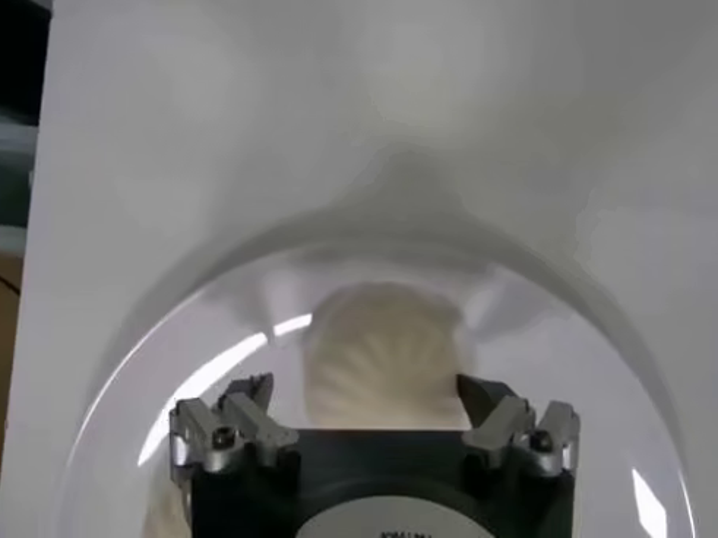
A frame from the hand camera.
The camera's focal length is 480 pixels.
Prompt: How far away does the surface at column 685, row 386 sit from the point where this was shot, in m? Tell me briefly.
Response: Around 0.263 metres.

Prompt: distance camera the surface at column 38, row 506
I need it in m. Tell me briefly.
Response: The camera is 0.254 metres from the surface at column 38, row 506.

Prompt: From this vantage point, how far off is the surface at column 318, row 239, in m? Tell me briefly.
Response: That's 0.260 metres.

